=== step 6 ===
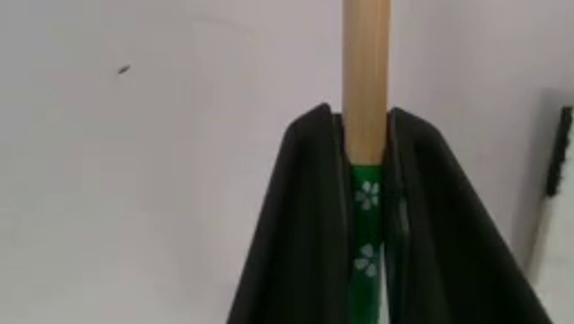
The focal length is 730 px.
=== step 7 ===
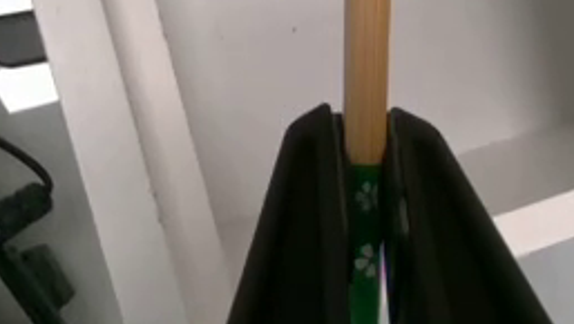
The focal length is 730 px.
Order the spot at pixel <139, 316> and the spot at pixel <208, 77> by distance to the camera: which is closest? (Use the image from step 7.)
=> The spot at pixel <139, 316>.
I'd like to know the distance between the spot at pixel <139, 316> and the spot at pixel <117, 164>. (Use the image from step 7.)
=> 4.2 centimetres.
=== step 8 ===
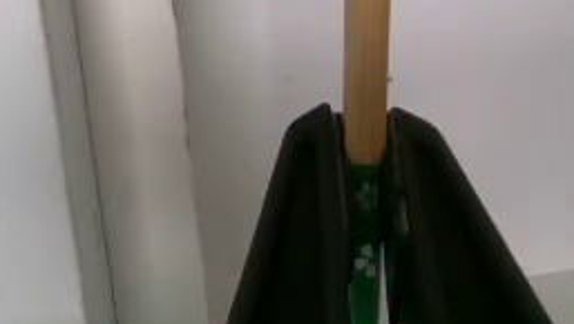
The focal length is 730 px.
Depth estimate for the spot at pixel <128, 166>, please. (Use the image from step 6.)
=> 16.9 centimetres.
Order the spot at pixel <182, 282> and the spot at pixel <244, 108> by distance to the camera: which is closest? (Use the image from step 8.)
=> The spot at pixel <182, 282>.
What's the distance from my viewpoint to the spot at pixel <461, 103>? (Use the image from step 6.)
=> 17.5 centimetres.
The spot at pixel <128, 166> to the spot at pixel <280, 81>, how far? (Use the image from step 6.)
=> 4.0 centimetres.
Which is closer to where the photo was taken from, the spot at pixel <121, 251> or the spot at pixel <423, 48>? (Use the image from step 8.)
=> The spot at pixel <121, 251>.
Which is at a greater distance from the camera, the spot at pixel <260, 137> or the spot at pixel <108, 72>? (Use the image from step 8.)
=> The spot at pixel <260, 137>.
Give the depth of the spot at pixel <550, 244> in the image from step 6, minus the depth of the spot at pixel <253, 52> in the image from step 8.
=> -7.0 centimetres.
